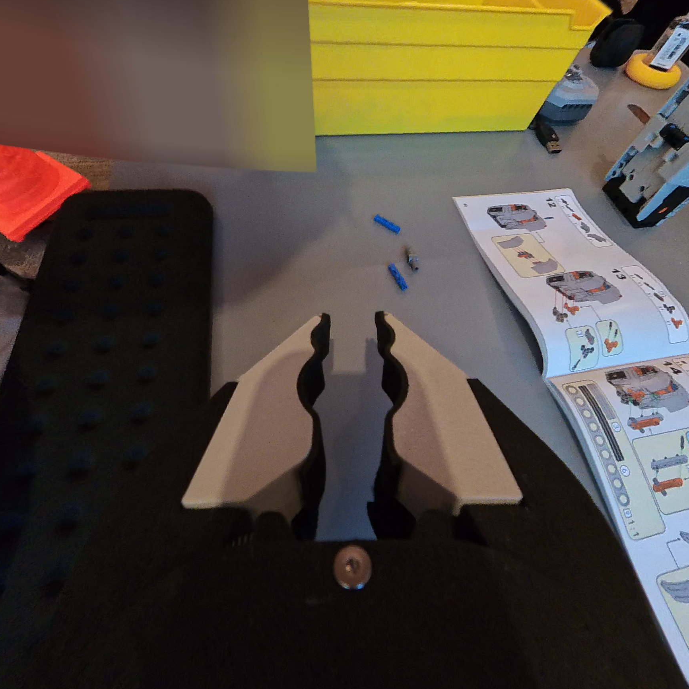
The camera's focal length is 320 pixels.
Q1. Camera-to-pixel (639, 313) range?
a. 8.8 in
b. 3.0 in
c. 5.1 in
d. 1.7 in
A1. a

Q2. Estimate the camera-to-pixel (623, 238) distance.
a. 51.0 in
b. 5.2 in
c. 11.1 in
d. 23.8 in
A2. c

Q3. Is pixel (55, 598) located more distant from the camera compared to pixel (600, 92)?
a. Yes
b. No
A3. b

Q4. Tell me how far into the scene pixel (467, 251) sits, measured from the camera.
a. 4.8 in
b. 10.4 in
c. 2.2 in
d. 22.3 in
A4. b

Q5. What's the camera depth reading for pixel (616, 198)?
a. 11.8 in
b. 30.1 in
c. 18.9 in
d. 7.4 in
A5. a

